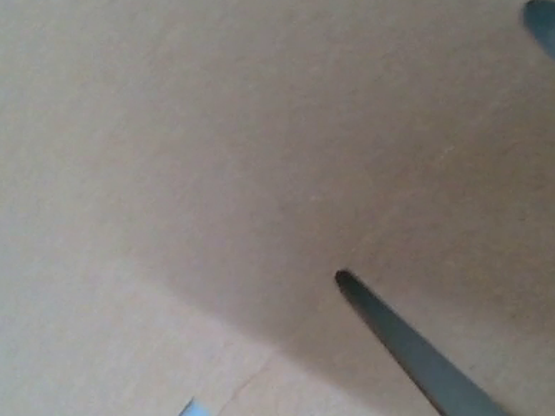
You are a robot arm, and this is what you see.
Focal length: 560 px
Give the depth of point <143, 356> relative to the camera. (Unit: cm) Tell me briefly.

Looks like 14.8 cm.

Does point <138, 265> lie beyond 30 cm of the camera? True or false?

false

For point <118, 3> and point <56, 170>, whose distance to the camera is larger? Tell me briefly.

Farther: point <56, 170>

What depth would a depth sensor at the camera report for point <172, 135>, in cm? Tell me briefly.

Roughly 13.0 cm.

